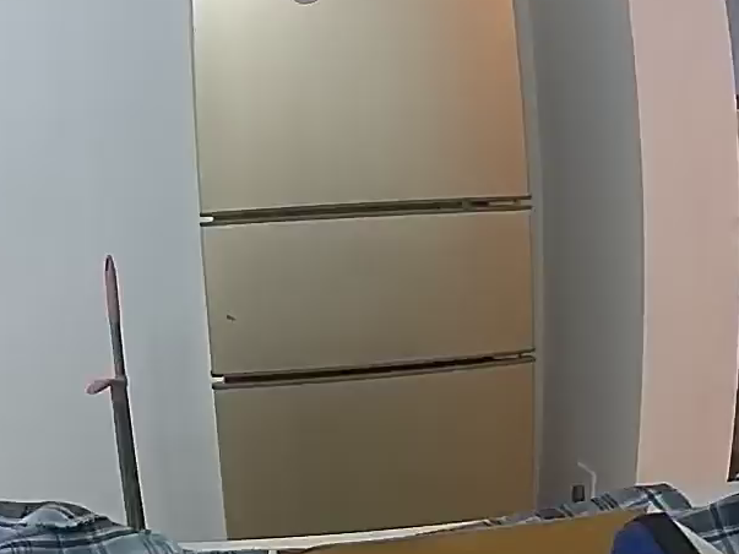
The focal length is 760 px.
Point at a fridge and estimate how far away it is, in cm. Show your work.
Position in the image: (364, 177)
Edges: (198, 146), (523, 132)
Size in pixels = √((523 - 198)² + (146 - 132)²) = 325 px
Actual size ≈ 51.6 cm
Depth = focal length × actual size / size in pixels = 760 × 51.6 / 325 = 120.7 cm
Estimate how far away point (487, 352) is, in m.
1.183
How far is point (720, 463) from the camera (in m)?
1.345
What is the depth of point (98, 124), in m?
1.588
